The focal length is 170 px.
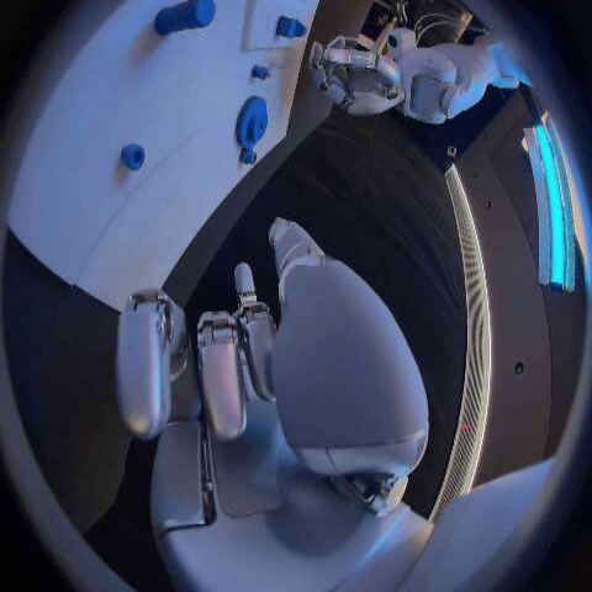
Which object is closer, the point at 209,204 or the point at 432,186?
the point at 209,204

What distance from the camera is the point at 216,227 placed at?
0.791 feet

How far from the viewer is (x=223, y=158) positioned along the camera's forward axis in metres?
0.17

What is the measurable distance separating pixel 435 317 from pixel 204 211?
1429 millimetres

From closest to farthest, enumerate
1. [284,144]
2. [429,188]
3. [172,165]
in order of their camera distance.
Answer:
[172,165] < [284,144] < [429,188]

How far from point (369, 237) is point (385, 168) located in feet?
2.17

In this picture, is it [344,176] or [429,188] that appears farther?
[429,188]

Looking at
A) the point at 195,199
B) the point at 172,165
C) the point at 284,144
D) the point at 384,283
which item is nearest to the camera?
the point at 172,165

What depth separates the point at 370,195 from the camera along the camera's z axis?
93.0cm

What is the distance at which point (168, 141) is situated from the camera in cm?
8.8

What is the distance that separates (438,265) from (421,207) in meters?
0.43

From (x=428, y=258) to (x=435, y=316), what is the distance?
36.6 centimetres

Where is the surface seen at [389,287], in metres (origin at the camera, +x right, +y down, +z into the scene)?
(0.545, -0.030, 0.844)

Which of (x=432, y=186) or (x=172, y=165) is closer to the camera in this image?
(x=172, y=165)

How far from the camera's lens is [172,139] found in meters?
0.09

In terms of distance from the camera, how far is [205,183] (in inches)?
6.41

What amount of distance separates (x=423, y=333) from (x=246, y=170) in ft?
3.96

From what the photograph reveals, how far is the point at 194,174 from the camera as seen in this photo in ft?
0.46

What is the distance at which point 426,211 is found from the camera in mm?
1159

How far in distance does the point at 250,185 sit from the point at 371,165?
114.4 cm

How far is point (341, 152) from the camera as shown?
0.93 metres

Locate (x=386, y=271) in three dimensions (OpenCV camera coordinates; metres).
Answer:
(0.538, -0.104, 0.857)

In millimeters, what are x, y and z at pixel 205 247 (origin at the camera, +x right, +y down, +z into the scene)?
(-134, -59, 233)
